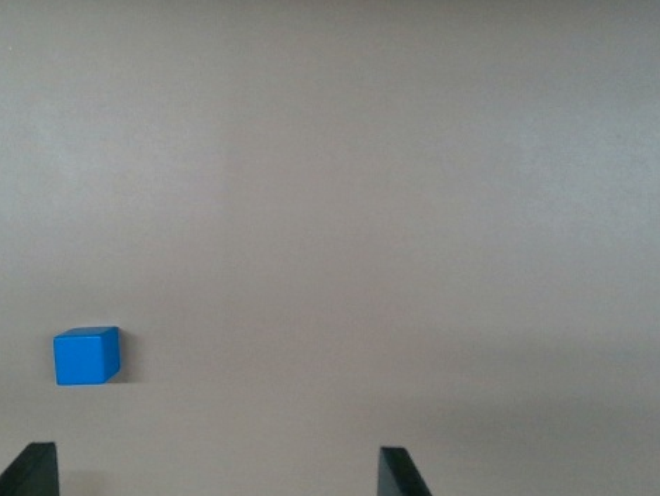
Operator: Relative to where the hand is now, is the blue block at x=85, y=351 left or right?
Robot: left
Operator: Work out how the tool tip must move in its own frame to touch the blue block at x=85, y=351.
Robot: 15.4 cm to the left, 6.9 cm down, 35.7 cm forward
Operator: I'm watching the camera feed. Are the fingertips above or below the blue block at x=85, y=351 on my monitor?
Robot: below
